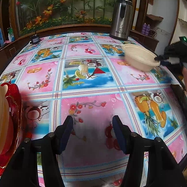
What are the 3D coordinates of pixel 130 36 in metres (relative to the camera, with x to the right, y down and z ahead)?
(0.306, -0.474, 0.575)

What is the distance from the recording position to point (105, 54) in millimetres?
300

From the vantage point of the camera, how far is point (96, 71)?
0.759 feet

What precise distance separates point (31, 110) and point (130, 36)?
31.03 inches

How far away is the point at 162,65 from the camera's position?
22.9cm

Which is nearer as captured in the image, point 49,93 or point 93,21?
point 49,93

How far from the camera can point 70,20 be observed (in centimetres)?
90.8

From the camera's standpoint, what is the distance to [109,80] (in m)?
0.213

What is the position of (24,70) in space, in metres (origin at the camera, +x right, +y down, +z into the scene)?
(-0.231, -0.077, 0.224)

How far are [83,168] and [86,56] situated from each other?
0.298m

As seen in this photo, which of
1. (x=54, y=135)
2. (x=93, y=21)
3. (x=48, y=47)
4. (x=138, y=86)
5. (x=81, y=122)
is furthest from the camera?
(x=93, y=21)

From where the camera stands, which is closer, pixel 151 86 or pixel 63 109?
pixel 63 109

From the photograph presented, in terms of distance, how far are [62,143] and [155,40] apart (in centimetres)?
180.3

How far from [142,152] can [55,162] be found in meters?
0.065

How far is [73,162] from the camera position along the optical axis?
98 millimetres

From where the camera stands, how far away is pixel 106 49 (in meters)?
0.332

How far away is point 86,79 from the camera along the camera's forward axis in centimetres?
20.8
